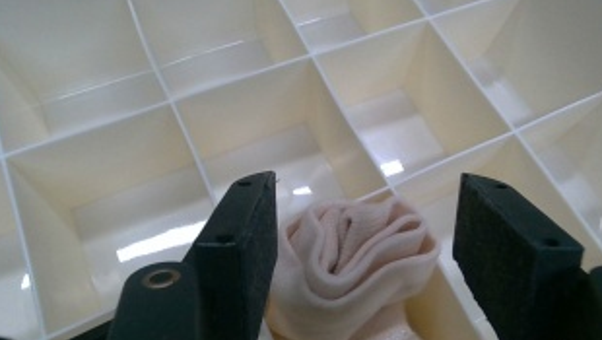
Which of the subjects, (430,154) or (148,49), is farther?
(430,154)

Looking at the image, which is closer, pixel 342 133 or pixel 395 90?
pixel 342 133

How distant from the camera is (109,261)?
17.7 centimetres

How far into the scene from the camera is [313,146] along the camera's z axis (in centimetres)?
20.4

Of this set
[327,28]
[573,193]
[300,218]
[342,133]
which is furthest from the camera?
[327,28]

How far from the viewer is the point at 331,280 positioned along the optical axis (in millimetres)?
112

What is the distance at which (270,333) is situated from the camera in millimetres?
134

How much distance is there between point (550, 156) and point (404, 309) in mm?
119

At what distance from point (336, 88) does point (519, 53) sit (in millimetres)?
99

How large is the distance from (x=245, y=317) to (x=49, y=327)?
73 millimetres

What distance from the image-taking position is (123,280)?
173 millimetres

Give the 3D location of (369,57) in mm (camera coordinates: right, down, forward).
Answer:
(31, -50, 188)

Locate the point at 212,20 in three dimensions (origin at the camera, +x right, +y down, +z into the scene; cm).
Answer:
(-4.3, -7.4, 21.4)

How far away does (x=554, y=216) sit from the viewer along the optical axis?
153 mm

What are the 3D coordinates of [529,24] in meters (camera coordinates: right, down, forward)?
(0.112, -0.071, 0.201)

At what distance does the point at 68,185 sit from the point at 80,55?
66mm

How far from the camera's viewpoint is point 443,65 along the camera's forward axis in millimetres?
183

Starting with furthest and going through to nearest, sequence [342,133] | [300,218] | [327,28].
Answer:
[327,28] → [342,133] → [300,218]

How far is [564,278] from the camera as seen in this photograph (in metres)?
0.067

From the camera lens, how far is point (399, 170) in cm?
20.2

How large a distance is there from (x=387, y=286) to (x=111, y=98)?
0.532 ft

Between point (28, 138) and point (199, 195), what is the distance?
0.070 m

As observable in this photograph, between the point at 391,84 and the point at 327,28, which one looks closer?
the point at 391,84
